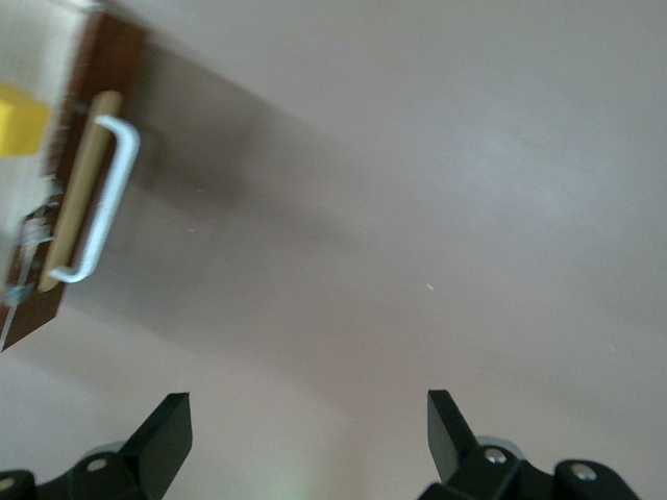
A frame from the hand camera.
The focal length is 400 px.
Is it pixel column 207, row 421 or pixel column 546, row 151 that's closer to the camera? pixel column 546, row 151
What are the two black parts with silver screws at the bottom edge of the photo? Gripper fingers
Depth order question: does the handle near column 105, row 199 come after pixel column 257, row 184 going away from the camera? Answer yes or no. No.
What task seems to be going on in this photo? The gripper is open over an empty stretch of surface, perhaps about to reach for something, but the exact task isn't clear.
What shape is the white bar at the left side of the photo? It is a long straight bar with both ends bent over, like a stretched letter C.
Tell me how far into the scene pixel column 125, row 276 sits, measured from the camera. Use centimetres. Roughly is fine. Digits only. 55
